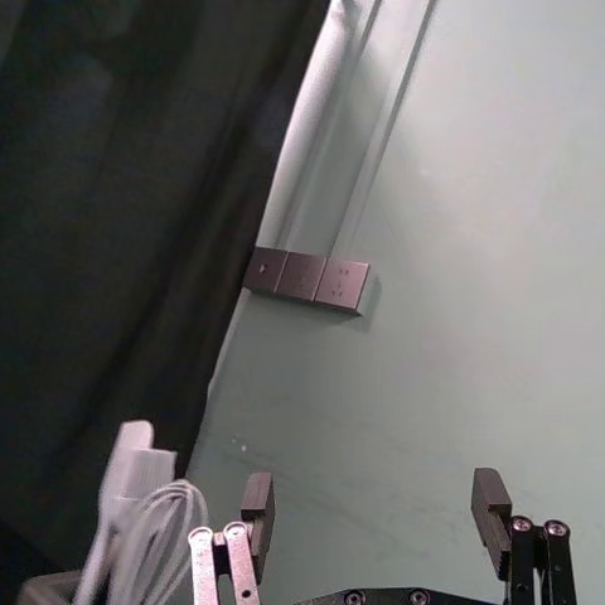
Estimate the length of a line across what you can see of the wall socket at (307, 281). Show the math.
True size ~ 8.8 cm
Edges: (303, 301), (313, 254)
Size in the image = sqrt((313 - 303)**2 + (301 - 254)**2) = 48 px
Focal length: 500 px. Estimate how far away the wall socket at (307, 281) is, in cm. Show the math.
Distance = focal length * true size / size in the image = 500 * 8.8 / 48 = 91.7 cm
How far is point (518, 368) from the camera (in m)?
0.742
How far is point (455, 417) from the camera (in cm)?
75.9
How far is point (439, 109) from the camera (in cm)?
93.7
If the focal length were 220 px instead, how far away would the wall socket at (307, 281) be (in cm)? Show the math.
Distance = focal length * true size / size in the image = 220 * 8.8 / 48 = 40.3 cm
